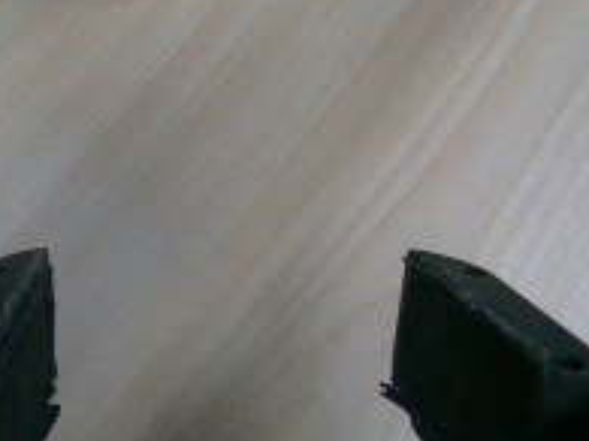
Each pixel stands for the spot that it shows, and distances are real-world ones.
The distance from the spot at 185,243 to the spot at 258,86 is 1.7 in.
The vector from the spot at 83,188 to the spot at 351,40 has a length of 3.0 in.
Of the spot at 487,424 and the spot at 363,98, nearest the camera position is the spot at 487,424.
